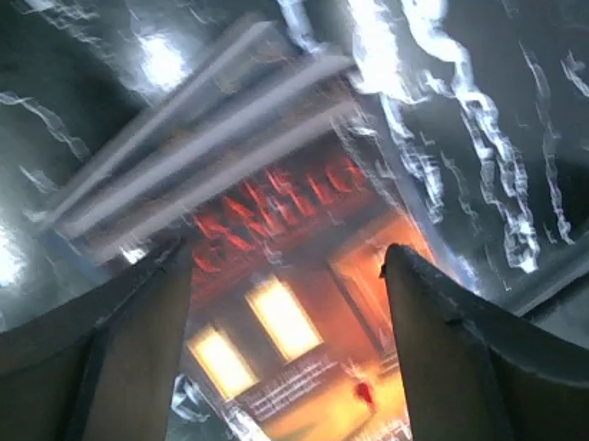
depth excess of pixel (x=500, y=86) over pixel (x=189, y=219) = 0.106 meters
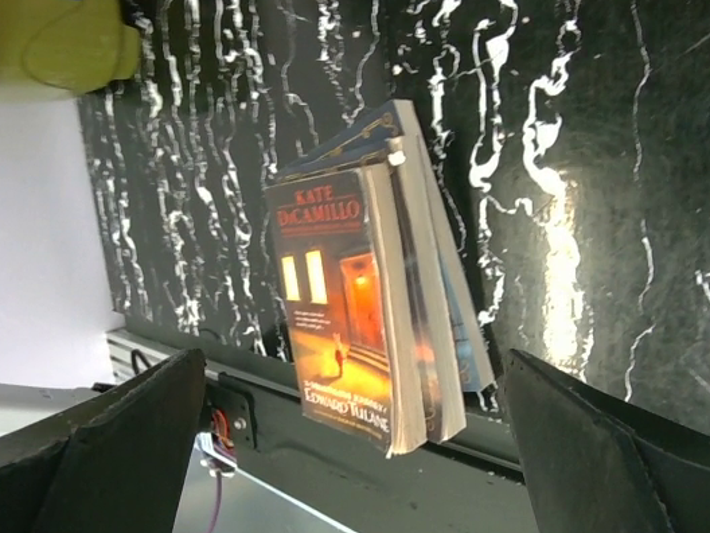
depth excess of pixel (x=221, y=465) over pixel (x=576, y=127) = 0.373 meters
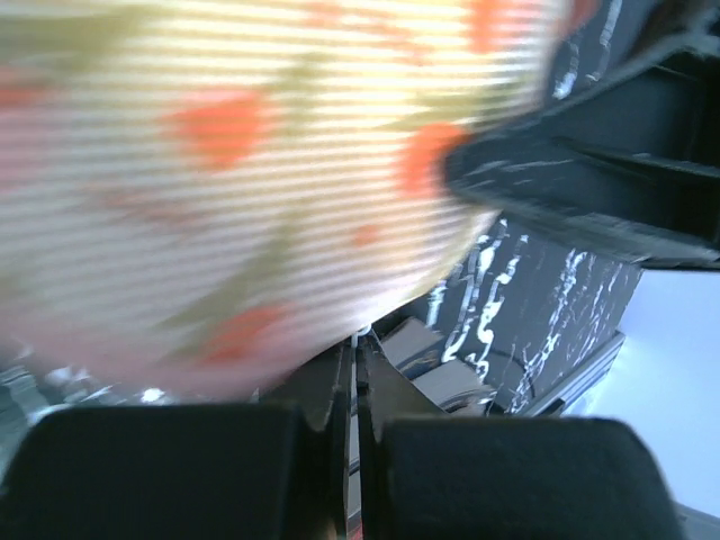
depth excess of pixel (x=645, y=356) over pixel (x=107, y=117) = 0.639 meters
